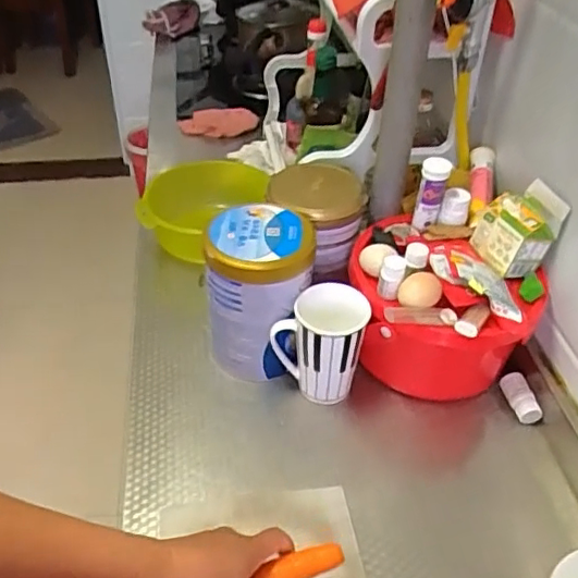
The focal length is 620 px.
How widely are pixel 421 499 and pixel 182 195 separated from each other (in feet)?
1.966

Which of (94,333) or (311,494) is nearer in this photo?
(311,494)

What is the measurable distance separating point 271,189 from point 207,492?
40.9 centimetres

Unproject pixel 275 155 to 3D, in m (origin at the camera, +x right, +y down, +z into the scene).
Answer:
(-0.028, -0.271, 1.249)

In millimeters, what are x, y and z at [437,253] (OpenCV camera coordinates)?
(177, -43, 754)

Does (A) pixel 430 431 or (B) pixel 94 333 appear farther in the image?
(B) pixel 94 333

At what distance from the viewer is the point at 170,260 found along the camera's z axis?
953mm

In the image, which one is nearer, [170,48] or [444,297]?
[444,297]

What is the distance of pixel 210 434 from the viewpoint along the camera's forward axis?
2.402ft

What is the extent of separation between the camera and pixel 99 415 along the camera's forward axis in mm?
1841

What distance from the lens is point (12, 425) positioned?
71.18 inches

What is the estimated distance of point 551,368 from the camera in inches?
29.43

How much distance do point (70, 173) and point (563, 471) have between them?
98.65 inches

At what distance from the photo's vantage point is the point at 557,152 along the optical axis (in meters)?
0.826

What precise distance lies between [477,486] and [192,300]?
45.3 cm

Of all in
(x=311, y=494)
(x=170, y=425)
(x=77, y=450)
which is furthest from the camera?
(x=77, y=450)

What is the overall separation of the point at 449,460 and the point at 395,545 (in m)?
0.140

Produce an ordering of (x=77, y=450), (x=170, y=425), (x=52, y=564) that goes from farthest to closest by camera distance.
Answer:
(x=77, y=450)
(x=170, y=425)
(x=52, y=564)

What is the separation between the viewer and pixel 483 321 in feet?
2.254

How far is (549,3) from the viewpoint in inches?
29.92

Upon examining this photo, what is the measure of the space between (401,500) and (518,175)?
0.472 meters

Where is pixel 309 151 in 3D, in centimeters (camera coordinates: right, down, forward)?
(3.0, -20.4, 92.3)

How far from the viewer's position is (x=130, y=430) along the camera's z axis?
72.7cm
